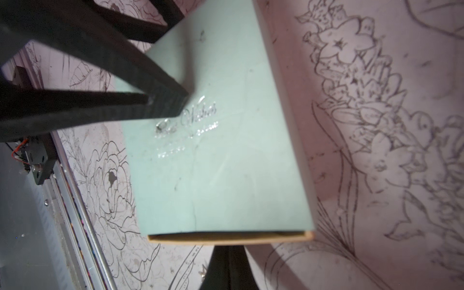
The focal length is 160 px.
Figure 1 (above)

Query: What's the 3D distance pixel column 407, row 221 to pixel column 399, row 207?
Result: about 6 millimeters
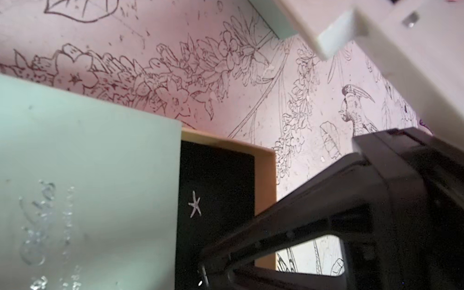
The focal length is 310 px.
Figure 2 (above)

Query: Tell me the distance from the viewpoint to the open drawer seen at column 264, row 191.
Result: about 174 millimeters
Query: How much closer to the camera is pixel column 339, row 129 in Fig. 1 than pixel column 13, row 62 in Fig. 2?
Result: 31 millimeters
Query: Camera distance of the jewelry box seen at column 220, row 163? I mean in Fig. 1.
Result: about 72 millimeters
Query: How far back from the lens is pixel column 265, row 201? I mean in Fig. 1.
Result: about 63 millimeters
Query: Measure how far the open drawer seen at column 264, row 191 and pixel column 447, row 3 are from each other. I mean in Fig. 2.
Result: about 108 millimeters
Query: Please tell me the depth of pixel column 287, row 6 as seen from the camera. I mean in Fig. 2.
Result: about 96 millimeters
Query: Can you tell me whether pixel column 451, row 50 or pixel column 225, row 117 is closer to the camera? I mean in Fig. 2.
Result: pixel column 451, row 50
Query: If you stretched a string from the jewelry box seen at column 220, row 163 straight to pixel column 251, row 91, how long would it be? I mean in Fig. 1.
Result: about 31 millimeters
